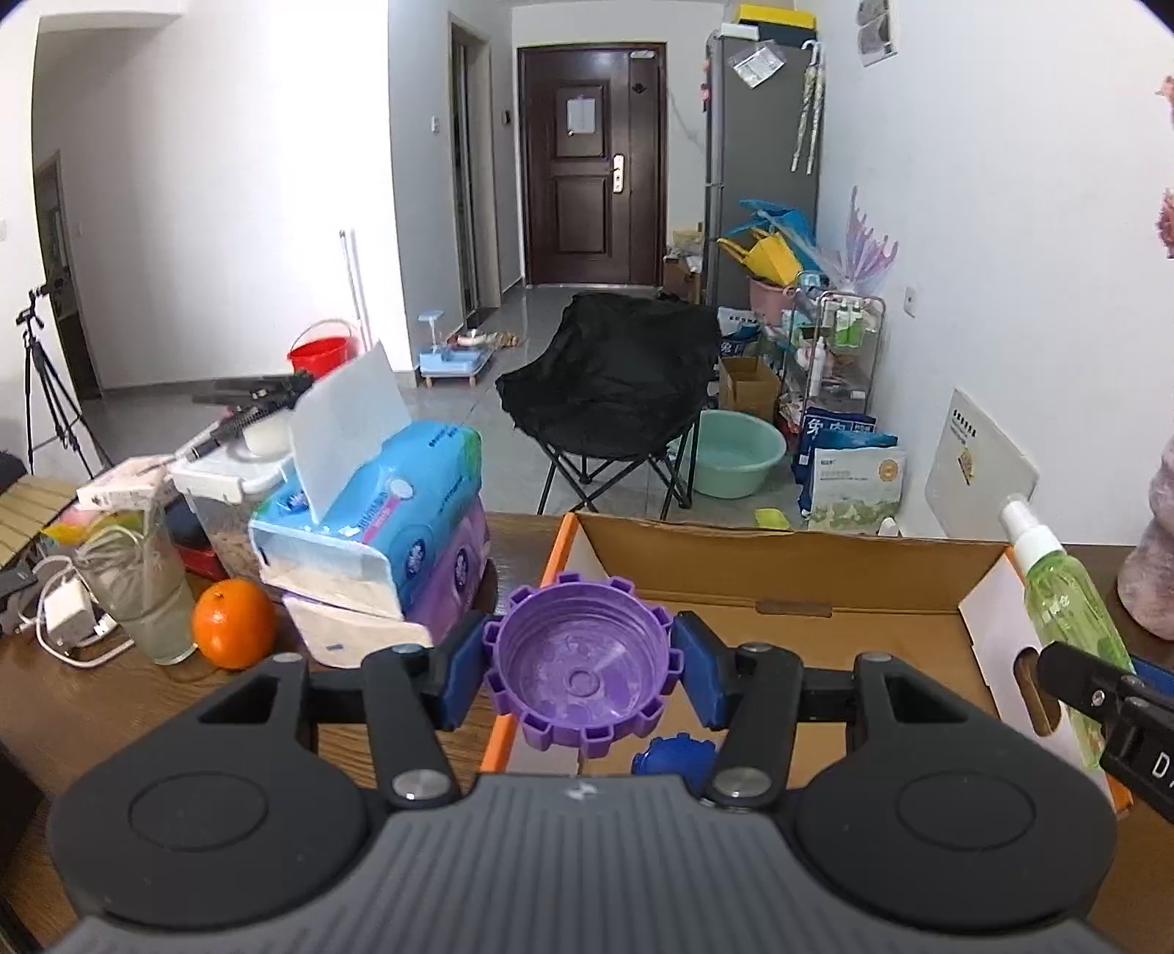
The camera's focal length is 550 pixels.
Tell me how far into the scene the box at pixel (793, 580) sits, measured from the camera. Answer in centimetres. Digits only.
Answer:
36.7
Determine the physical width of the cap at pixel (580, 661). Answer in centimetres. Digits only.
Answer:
4.7
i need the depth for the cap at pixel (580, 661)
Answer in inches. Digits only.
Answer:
5.8
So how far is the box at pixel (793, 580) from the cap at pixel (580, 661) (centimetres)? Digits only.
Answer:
26.6
